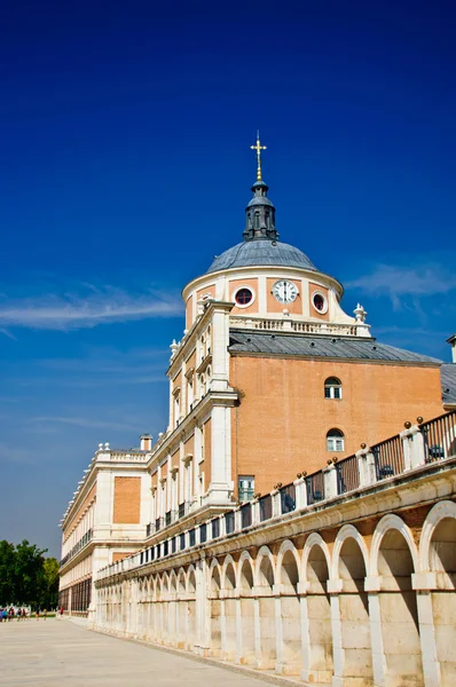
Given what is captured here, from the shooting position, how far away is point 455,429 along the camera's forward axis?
44.0 ft

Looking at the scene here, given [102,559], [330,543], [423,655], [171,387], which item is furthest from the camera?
[102,559]

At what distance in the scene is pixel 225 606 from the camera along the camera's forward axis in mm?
25609

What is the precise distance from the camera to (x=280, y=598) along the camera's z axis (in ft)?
68.0

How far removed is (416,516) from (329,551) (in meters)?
4.05

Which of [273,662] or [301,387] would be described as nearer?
[273,662]

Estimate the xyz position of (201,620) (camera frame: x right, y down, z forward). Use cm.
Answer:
(-91, 934, 2795)

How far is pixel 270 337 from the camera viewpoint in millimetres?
40469

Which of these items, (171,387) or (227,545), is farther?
(171,387)

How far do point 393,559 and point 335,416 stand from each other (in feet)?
73.6

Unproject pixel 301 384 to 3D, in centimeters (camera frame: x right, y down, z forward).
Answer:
(339, 186, 3797)

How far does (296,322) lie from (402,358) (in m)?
6.83

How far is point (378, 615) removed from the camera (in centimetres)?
1530

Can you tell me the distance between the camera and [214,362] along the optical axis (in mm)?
37500

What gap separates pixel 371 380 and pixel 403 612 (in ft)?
78.5

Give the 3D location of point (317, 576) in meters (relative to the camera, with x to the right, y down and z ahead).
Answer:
(2.07, 5.37, 19.08)

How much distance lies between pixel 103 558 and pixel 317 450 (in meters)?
32.3

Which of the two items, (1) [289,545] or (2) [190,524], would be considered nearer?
(1) [289,545]

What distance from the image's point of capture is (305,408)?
37656 mm

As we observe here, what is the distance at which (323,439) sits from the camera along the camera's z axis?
37375 millimetres

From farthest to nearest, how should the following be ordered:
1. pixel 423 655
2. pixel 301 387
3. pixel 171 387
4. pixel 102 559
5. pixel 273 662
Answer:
pixel 102 559 → pixel 171 387 → pixel 301 387 → pixel 273 662 → pixel 423 655

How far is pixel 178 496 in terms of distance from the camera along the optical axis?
45.9 m

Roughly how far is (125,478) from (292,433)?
31118 millimetres
